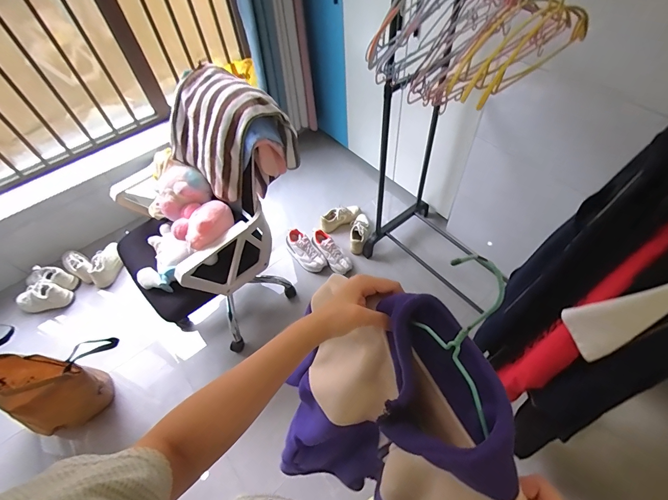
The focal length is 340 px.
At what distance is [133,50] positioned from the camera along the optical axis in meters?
1.62

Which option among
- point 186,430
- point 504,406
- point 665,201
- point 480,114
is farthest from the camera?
point 480,114

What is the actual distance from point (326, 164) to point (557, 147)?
4.725 ft

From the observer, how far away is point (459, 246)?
5.753 feet

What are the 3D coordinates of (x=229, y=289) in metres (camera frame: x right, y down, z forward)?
(-0.377, 0.142, 1.207)

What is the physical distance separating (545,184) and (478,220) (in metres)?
0.37

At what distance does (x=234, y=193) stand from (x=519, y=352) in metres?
0.95

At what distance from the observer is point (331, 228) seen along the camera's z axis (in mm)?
1829

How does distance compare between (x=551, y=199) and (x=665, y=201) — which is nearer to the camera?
(x=665, y=201)

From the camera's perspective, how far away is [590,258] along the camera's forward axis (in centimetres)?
57.7

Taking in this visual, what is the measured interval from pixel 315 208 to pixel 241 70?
3.307 ft

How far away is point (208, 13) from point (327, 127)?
86.6cm

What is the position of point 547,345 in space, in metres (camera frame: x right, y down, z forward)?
(0.433, 0.193, 0.682)

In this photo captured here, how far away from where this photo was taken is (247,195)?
113.9 centimetres

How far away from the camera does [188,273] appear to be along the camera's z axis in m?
1.02

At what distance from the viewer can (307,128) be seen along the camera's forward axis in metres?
2.21

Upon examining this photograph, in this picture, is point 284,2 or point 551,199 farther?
point 284,2

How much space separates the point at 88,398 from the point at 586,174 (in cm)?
196.7

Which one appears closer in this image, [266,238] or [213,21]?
[266,238]

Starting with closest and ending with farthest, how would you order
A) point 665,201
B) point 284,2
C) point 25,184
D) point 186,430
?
point 186,430 < point 665,201 < point 284,2 < point 25,184

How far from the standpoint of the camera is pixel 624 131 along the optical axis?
3.320 ft

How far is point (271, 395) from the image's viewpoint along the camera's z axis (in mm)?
394

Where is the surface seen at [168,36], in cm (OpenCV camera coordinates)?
(-84.3, -108.8, 171.7)
